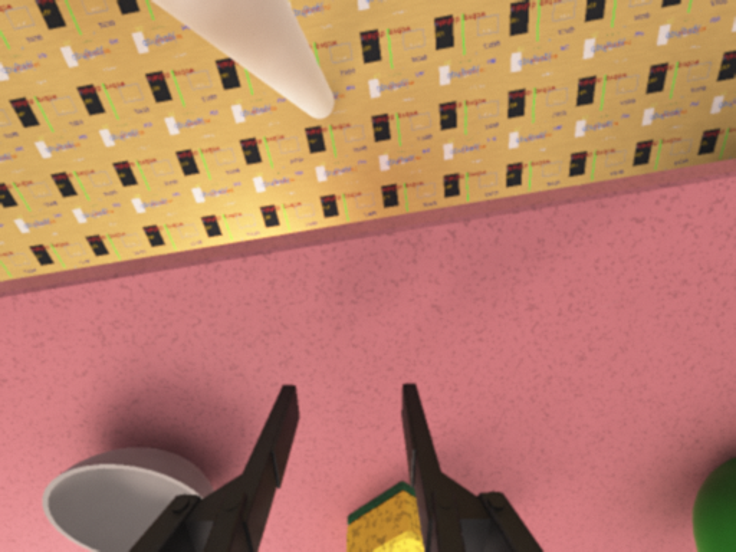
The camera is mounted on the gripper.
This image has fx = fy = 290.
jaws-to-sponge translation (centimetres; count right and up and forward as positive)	(+2.1, -11.5, +1.3)
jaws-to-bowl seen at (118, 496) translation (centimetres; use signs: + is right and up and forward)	(-15.9, -10.4, +2.4)
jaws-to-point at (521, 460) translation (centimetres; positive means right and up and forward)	(+11.4, -8.6, +3.5)
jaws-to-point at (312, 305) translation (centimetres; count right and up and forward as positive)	(-2.0, +3.7, +2.6)
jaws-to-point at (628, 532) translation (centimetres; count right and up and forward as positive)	(+22.2, -17.7, +4.2)
